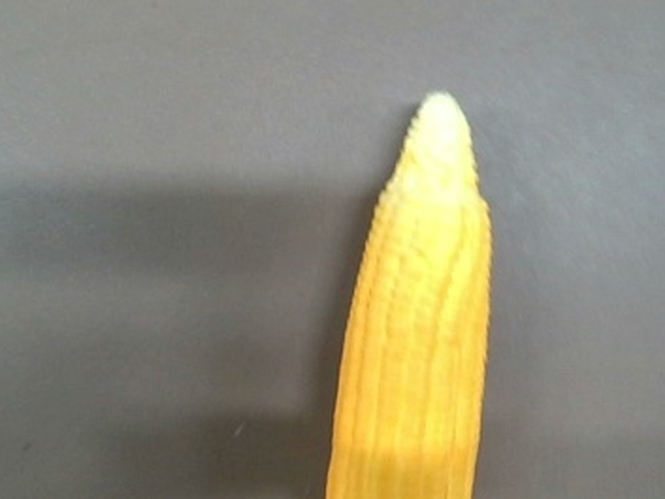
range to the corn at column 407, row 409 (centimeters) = 20.8
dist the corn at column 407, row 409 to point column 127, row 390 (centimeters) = 11.0
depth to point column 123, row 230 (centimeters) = 25.9
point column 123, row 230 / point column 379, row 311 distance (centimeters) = 10.3
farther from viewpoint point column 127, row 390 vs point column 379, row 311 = point column 127, row 390
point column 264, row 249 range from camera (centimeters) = 25.6
